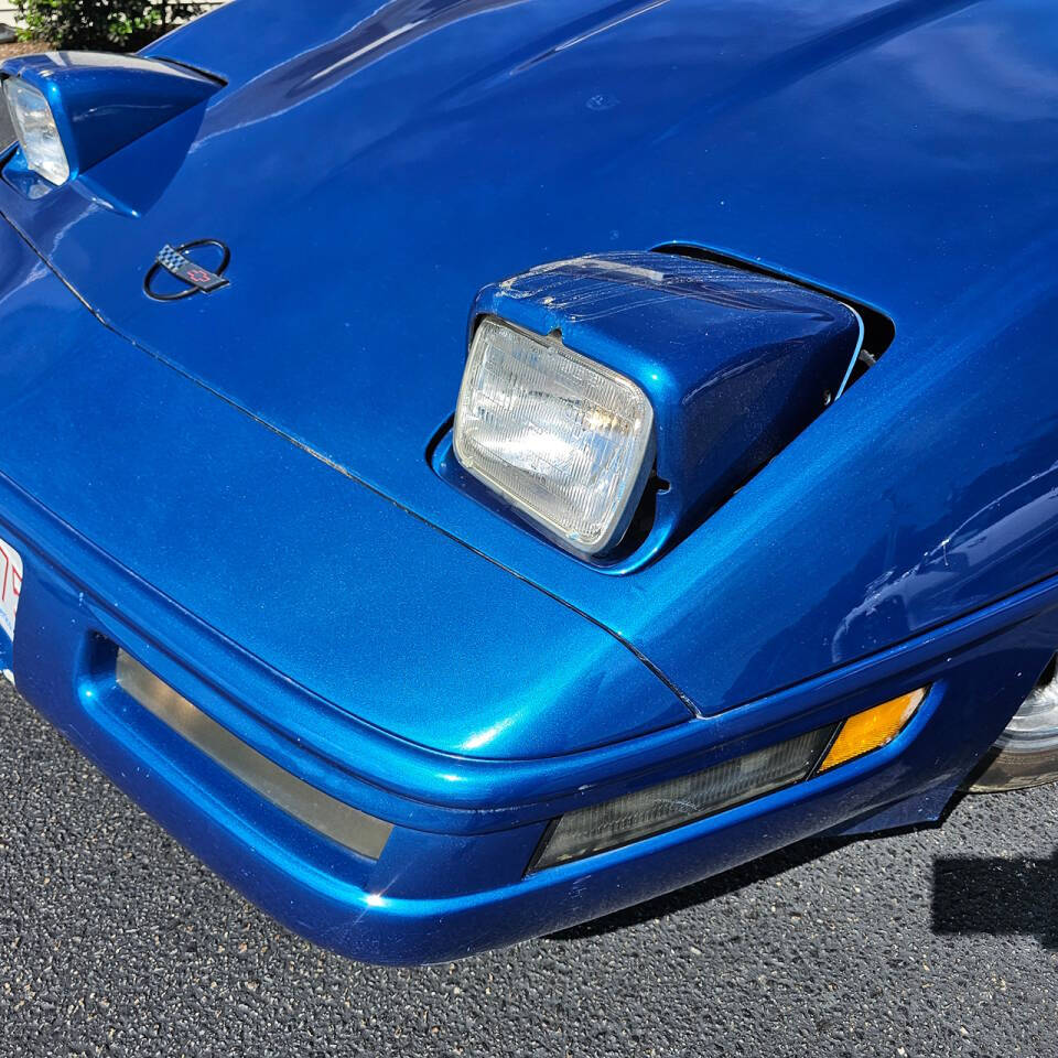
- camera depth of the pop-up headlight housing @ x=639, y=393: 1.42 m
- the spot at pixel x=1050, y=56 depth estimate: 1.81 m
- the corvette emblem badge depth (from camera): 1.81 m
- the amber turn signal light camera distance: 1.60 m
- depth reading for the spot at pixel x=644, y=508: 1.49 m
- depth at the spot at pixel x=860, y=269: 1.60 m
